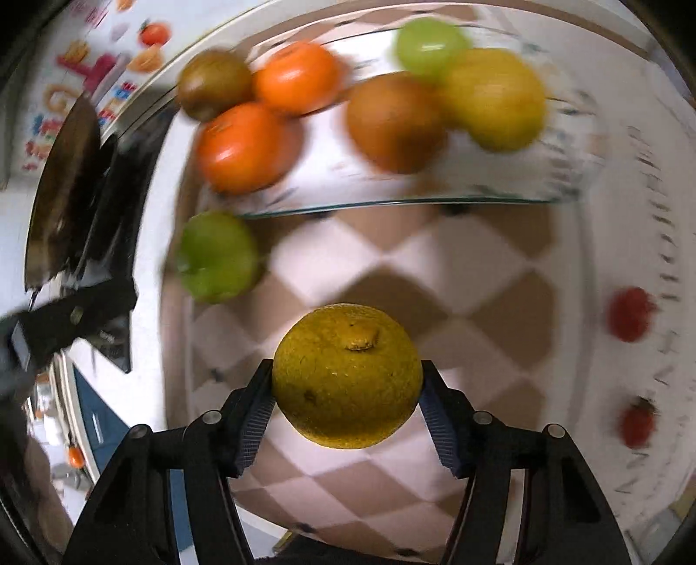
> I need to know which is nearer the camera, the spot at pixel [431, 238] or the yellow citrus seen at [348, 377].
The yellow citrus seen at [348, 377], by the look of it.
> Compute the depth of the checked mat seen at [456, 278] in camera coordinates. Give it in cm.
About 12.8 cm from the camera.
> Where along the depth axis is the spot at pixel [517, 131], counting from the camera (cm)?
Roughly 8.9 cm.
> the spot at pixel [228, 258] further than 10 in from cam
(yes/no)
No
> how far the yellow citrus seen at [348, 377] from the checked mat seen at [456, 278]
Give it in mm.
Roughly 79 mm in a straight line.
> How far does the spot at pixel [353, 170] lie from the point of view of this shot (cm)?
Close to 14.5 cm.
